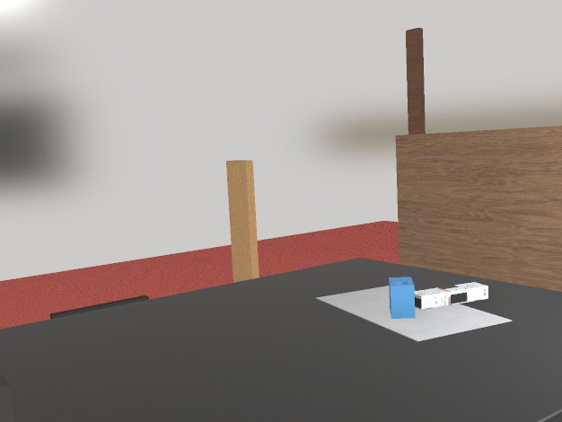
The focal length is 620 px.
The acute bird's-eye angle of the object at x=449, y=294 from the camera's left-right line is 22 deg.
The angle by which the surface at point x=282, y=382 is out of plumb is 90 deg.
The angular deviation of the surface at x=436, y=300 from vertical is 0 deg.
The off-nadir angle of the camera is 84 deg.
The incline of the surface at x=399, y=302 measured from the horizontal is 90 deg.
